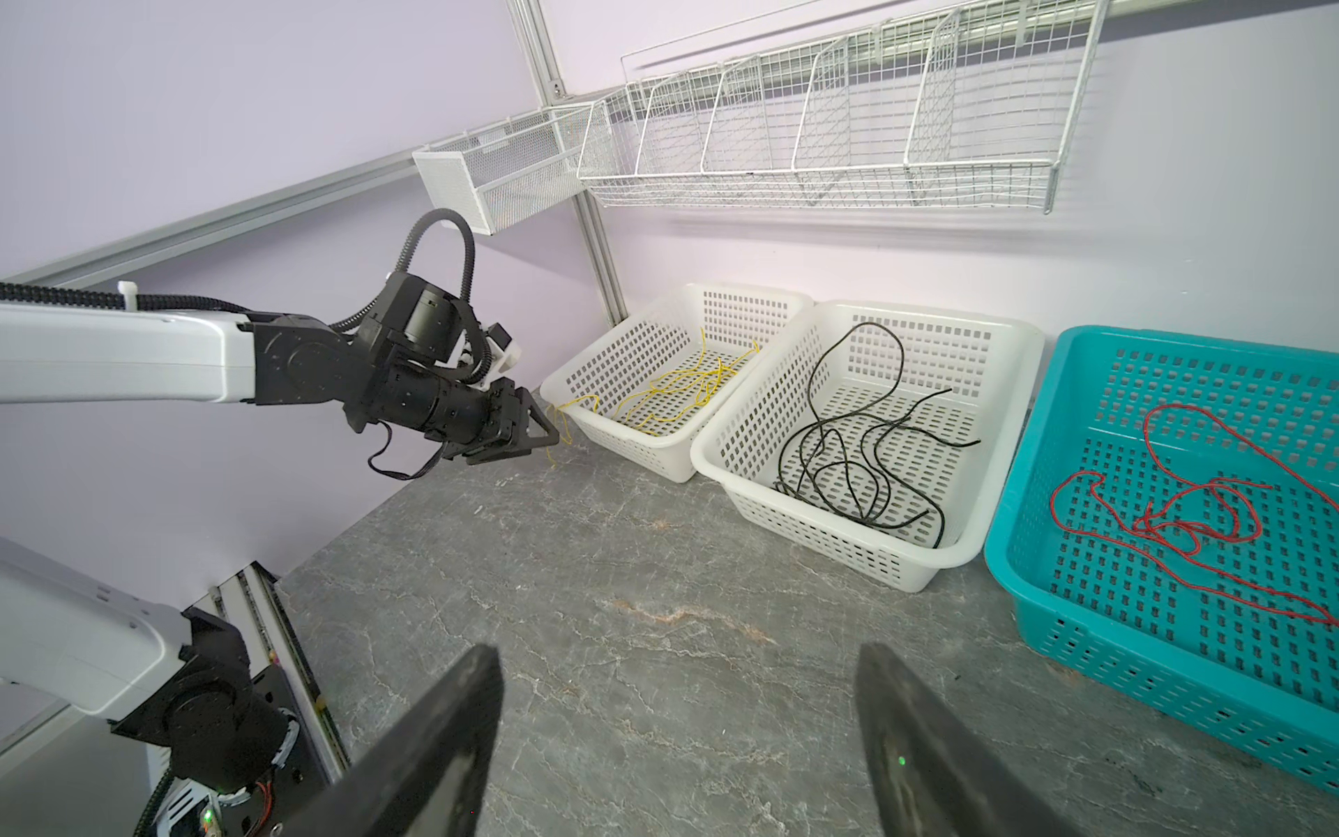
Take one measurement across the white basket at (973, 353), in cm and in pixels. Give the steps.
Actual span ≈ 26.6 cm
Opposite edges: (745, 380), (1007, 471)
Span in the image = √((1007 − 745)² + (471 − 380)²) = 277 px
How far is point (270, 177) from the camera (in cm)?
58.9
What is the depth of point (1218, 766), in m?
0.30
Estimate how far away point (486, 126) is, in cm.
75.4
